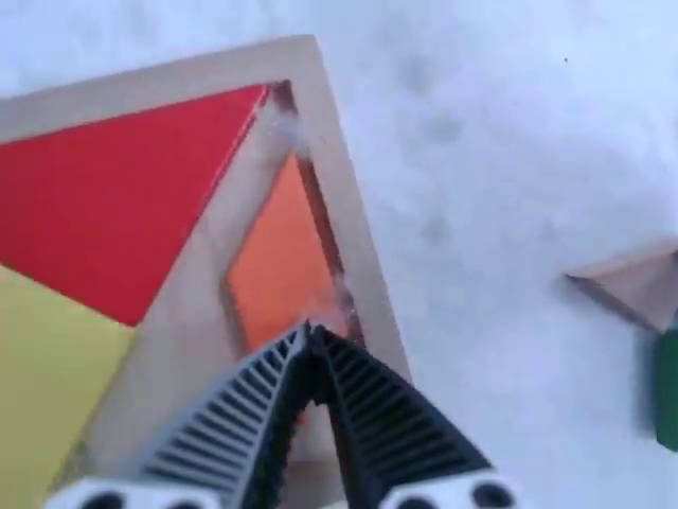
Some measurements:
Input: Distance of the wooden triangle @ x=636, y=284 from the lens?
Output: Its depth is about 14.0 centimeters.
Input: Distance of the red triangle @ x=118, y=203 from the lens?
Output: Its depth is about 11.5 centimeters.
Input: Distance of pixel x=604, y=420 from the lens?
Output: Its depth is about 14.6 centimeters.
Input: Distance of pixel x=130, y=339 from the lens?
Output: Its depth is about 11.8 centimeters.
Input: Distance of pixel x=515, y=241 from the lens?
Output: Its depth is about 13.8 centimeters.
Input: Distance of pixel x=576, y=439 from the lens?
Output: Its depth is about 14.5 centimeters.
